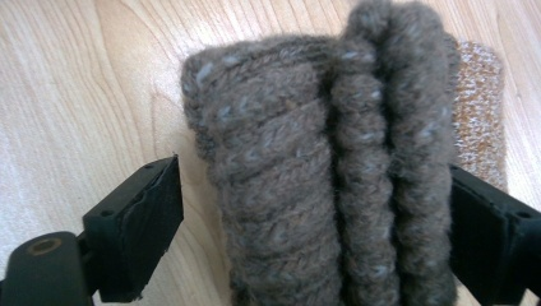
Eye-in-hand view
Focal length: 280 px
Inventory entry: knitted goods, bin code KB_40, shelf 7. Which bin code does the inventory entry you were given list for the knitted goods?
KB_40

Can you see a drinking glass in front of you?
No, there is no drinking glass in view.

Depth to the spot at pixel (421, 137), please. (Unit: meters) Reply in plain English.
The depth is 0.061 m.

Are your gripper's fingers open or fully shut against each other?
They are open, with a gap between them.

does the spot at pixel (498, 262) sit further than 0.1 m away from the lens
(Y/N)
N

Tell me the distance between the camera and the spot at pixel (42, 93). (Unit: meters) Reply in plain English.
I'd estimate 0.112 m.

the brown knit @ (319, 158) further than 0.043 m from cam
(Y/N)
Y

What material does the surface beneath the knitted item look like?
Wood

